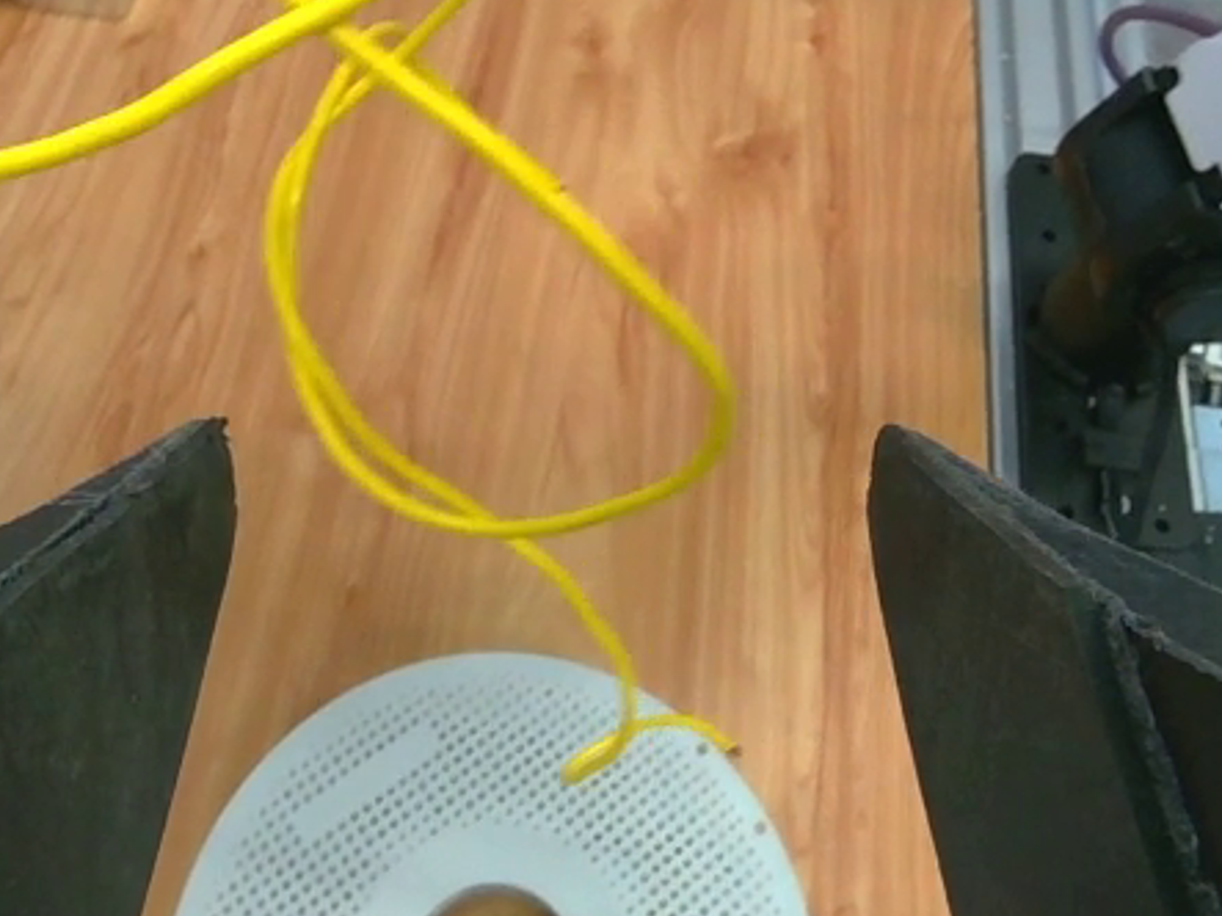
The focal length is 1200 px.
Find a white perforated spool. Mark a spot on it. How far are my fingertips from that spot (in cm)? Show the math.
Where the fingertips would meet: pixel (548, 452), depth ≈ 14.9 cm
White perforated spool: pixel (404, 809), depth ≈ 38.3 cm
Ahead = object depth − fingertip depth = 38.3 − 14.9 = 23.4 cm
Right of the fingertips ≈ -4.9 cm
Down from the fingertips ≈ 14.3 cm
Total distance = √(ahead² + right² + down²) = √(23.4² + (-4.9)² + 14.3²) = 27.9 cm
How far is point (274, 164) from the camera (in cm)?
58.9
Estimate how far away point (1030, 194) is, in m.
0.581
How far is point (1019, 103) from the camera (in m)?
0.621
